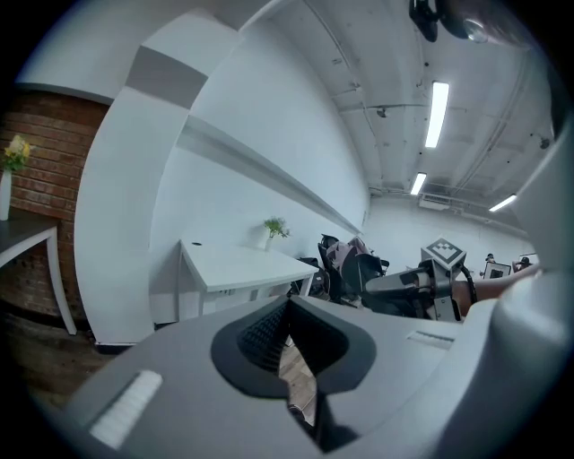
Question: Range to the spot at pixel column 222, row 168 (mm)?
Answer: ~873 millimetres

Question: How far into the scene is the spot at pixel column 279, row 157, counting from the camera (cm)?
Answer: ~105.0 centimetres

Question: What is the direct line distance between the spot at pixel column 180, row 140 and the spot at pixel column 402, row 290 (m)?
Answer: ~1.140 metres

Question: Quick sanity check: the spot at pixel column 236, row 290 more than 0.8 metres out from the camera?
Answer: no

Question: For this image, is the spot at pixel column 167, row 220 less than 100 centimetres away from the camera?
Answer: yes

